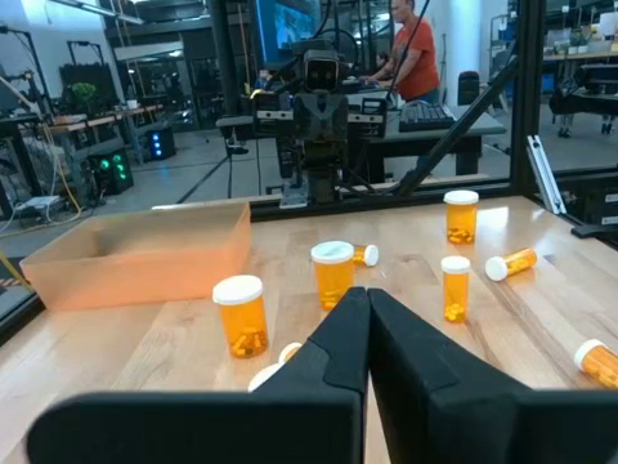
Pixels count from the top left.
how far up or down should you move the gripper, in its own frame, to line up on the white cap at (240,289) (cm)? 11.8 cm down
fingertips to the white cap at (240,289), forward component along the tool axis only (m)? approximately 0.240 m
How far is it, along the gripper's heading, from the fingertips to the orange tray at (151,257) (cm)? approximately 34.5 cm
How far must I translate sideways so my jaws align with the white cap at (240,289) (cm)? 9.3 cm to the left
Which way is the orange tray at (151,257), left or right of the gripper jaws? left
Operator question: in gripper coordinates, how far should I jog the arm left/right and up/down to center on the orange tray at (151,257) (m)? 0.218 m to the left, 0.131 m down
